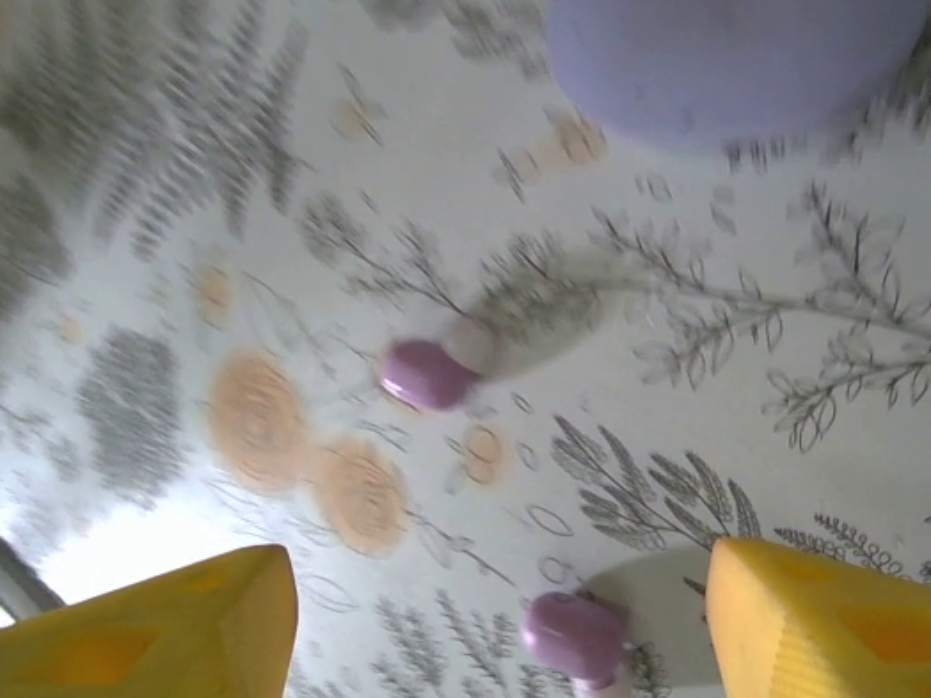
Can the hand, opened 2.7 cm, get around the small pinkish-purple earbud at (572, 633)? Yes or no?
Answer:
Yes
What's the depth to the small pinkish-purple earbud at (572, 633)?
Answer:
About 14.2 cm
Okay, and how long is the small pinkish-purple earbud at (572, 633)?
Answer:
About 2.7 cm
